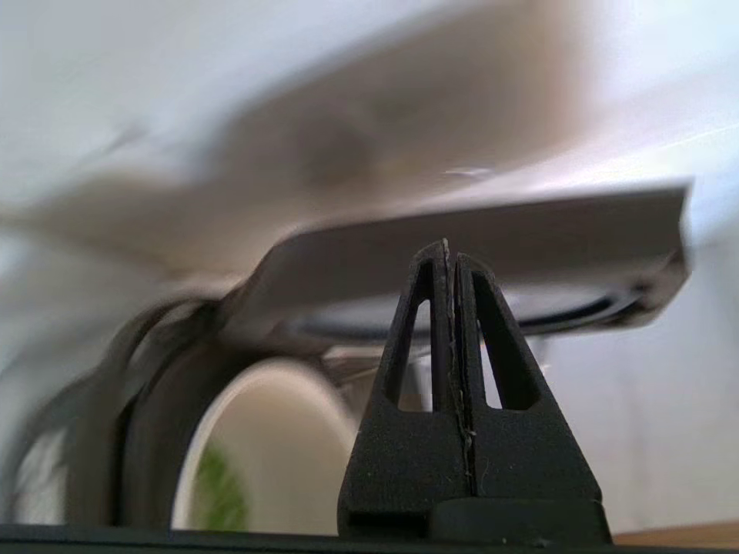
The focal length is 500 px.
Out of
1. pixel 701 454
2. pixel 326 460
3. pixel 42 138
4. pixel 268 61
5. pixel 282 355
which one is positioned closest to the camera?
pixel 268 61

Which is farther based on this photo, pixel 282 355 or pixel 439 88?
pixel 282 355

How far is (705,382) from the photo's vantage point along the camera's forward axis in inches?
40.34

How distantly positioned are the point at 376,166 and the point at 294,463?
31.1 centimetres

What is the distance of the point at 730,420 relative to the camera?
0.997 m

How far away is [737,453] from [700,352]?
0.216 m

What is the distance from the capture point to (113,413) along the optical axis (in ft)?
1.027

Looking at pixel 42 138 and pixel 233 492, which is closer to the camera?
pixel 42 138

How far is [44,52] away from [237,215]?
0.217m

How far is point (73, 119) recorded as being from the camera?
352 millimetres

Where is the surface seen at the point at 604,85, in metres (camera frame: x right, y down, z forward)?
(0.184, -0.150, 0.383)

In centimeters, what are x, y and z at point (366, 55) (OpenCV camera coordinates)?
(-0.1, -13.6, 31.1)

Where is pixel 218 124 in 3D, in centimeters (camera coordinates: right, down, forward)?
(-10.6, -10.7, 36.0)

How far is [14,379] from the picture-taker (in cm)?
39.8

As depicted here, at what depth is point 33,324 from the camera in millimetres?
425

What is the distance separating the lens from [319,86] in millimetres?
331

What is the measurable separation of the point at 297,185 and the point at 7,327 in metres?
0.258

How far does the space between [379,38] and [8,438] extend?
385 mm

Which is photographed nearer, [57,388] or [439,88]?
[439,88]

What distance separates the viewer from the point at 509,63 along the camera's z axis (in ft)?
1.126

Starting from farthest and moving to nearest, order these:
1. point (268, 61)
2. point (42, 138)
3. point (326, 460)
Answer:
point (326, 460) > point (42, 138) > point (268, 61)

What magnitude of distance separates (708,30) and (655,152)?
7.44 inches

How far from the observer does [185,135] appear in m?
0.371
